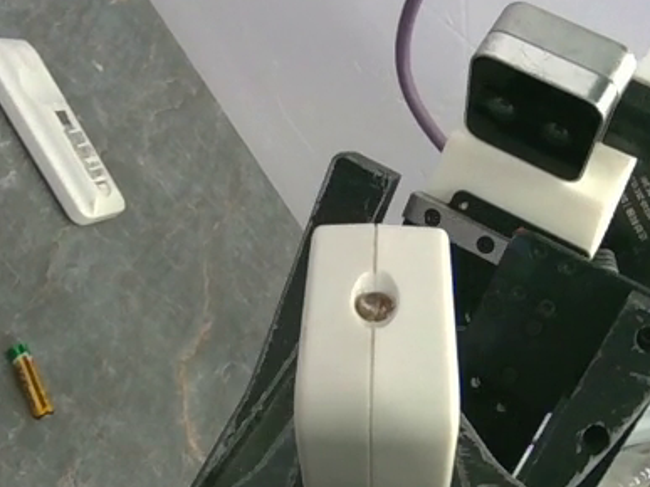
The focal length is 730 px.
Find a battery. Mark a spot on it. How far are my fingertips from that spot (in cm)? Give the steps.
Where the fingertips would meet: pixel (378, 417), depth ≈ 14.9 cm
Battery: pixel (17, 353), depth ≈ 40.2 cm
Forward = object depth − fingertip depth = 40.2 − 14.9 = 25.3 cm
Right of the fingertips ≈ -20.4 cm
Down from the fingertips ≈ -0.3 cm
Distance = √(forward² + right² + down²) = √(25.3² + (-20.4)² + (-0.3)²) = 32.5 cm
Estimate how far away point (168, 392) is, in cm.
49.9
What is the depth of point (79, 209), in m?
0.476
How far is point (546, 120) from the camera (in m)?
0.207
